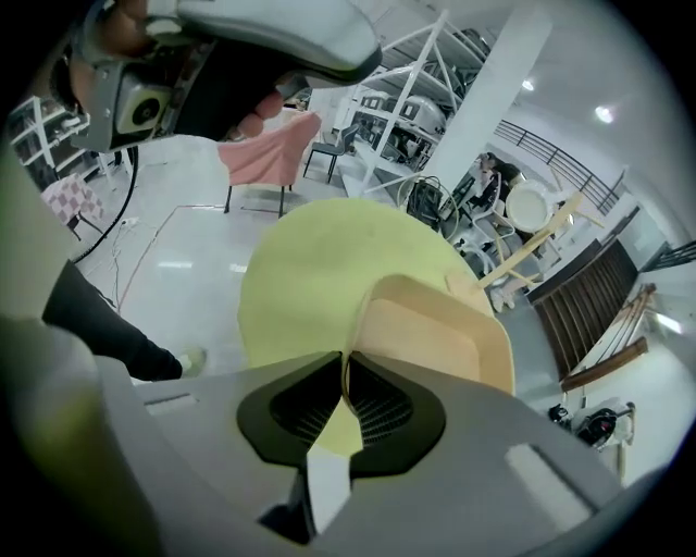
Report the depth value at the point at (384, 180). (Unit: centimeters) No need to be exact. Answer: The point at (384, 180) sits about 202 cm away.
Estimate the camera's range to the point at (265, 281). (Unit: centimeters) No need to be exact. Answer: Its depth is about 23 cm.
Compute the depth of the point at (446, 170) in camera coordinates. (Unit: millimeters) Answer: It's about 1031 mm away.
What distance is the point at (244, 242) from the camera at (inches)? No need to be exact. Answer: I'd say 43 in.
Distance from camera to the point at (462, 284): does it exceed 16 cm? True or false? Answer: true
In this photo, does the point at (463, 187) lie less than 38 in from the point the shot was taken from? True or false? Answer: false
